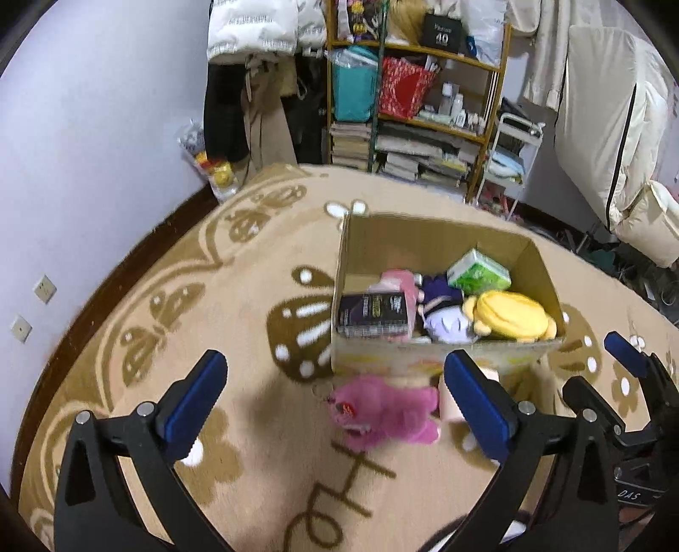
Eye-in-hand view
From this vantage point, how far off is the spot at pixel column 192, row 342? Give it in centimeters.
approx. 28.9 centimeters

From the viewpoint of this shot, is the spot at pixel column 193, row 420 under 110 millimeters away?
yes

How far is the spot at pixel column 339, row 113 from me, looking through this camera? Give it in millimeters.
approx. 930 millimeters

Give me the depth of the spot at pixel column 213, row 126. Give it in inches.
approx. 33.2 inches

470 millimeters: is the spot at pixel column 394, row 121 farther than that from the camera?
yes

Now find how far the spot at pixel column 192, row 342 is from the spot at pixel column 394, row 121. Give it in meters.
approx. 1.103 meters

